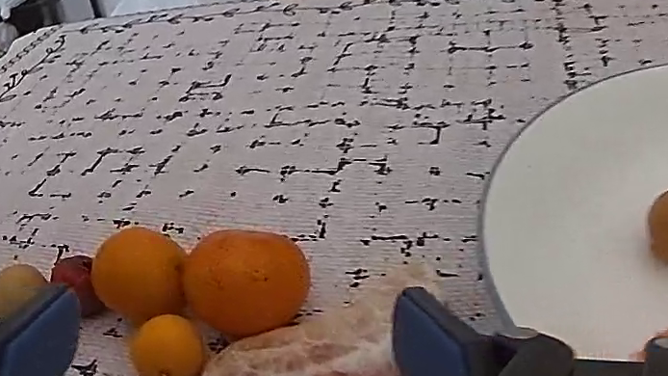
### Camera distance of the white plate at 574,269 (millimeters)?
219 millimeters.

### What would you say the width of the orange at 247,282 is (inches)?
1.7 inches.

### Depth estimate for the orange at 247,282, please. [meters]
0.232 meters.

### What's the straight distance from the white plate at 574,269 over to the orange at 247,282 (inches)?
4.3 inches.

